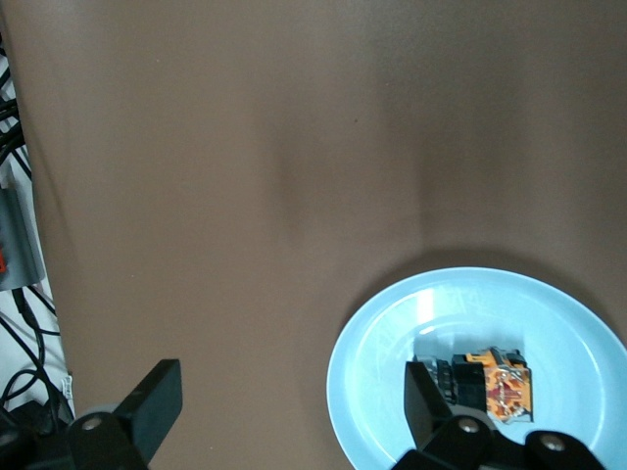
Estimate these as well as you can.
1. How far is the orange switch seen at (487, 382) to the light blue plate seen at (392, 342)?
63mm
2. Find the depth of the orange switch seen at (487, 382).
222mm
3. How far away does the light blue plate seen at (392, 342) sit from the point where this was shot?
260mm
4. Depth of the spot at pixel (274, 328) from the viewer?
289mm
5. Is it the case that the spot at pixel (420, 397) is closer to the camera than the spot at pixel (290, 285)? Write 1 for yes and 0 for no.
1
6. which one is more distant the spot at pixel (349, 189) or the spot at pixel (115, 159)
The spot at pixel (115, 159)
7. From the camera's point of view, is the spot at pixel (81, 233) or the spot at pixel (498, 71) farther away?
The spot at pixel (81, 233)
